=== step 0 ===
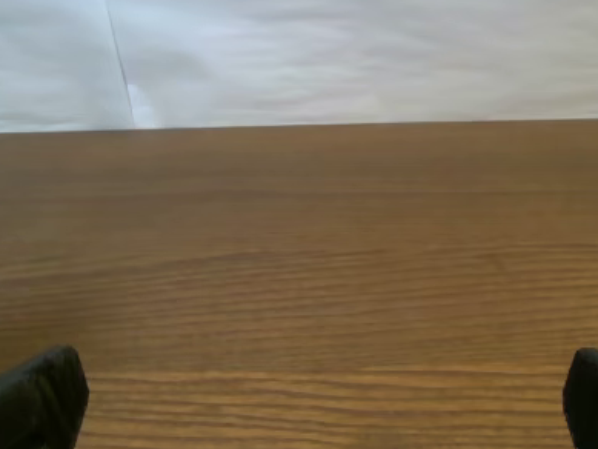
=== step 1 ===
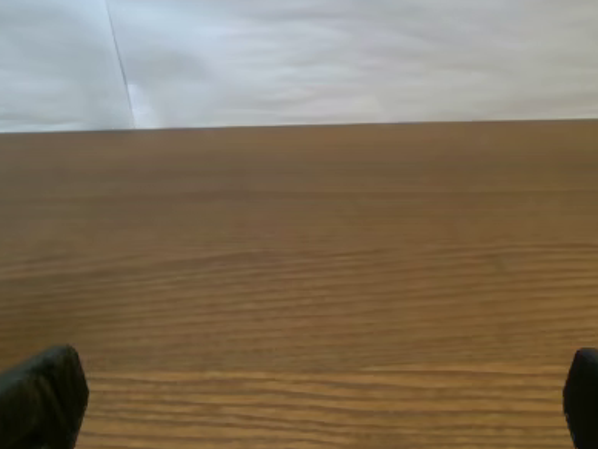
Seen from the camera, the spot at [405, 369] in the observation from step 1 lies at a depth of 30.8 cm.
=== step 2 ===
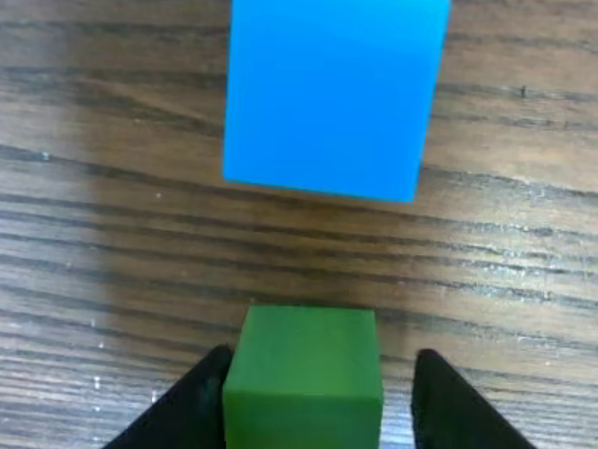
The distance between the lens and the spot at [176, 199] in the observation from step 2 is 9.8 cm.
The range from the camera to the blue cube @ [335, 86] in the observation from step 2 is 6.2 cm.
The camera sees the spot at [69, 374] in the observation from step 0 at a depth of 9.7 cm.
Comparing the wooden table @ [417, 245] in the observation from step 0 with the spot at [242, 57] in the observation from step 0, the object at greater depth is the spot at [242, 57] in the observation from step 0.
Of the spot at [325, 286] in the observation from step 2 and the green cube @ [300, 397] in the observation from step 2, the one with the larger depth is the spot at [325, 286] in the observation from step 2.
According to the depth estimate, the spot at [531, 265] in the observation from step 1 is 38.5 cm from the camera.
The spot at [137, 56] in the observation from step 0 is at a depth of 58.9 cm.
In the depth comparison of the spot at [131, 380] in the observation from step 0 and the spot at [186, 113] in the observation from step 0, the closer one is the spot at [131, 380] in the observation from step 0.
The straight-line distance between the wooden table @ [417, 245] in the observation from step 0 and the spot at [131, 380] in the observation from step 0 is 23.8 cm.
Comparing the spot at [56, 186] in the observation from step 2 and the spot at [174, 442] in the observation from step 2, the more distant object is the spot at [56, 186] in the observation from step 2.
